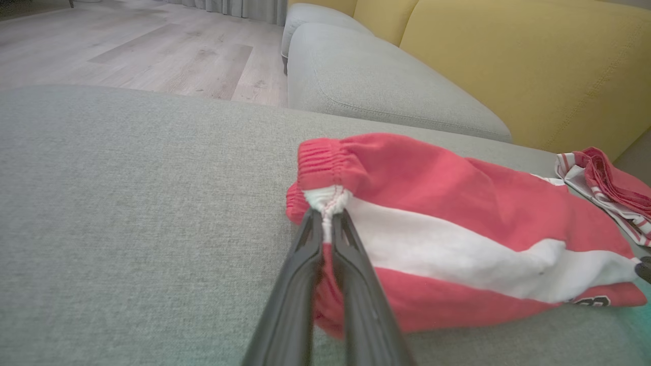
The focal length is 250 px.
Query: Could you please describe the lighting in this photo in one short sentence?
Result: The scene is brightly and fairly evenly lit.
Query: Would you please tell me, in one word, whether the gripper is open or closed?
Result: Closed
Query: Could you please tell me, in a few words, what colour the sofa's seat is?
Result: Light grey
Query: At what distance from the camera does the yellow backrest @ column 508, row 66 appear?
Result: Roughly 72.7 cm
